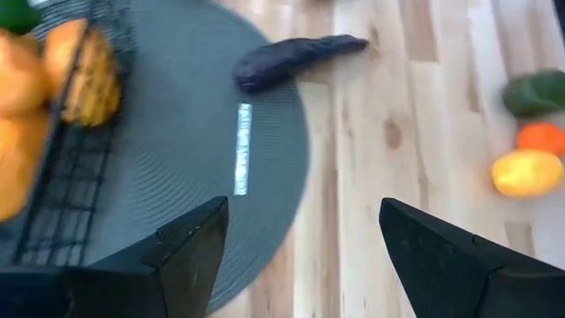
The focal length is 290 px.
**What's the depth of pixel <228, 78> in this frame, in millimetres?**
311

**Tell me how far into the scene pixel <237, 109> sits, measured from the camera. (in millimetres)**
302

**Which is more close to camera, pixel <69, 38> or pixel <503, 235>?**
pixel <69, 38>

